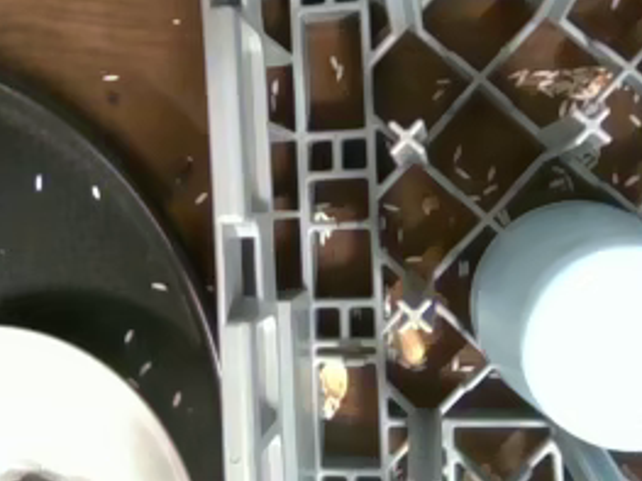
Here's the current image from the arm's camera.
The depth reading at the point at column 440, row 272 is 0.315 m.
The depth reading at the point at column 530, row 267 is 0.236 m.
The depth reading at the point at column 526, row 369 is 0.219 m.
